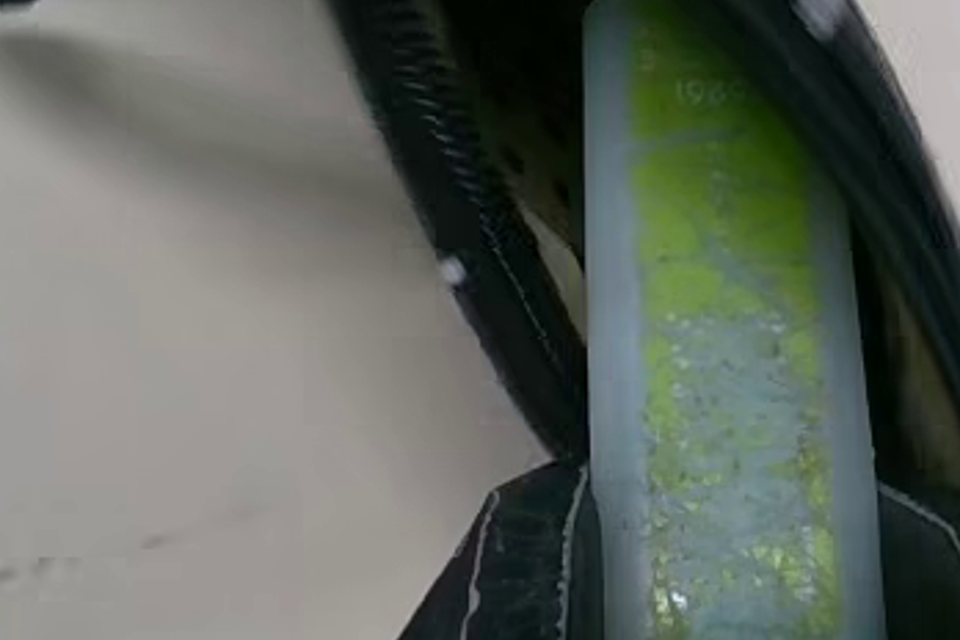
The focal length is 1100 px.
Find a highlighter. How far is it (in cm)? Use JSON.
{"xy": [729, 354], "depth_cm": 9.1}
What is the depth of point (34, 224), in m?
0.14
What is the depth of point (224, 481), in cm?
14.3
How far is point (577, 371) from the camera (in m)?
0.10
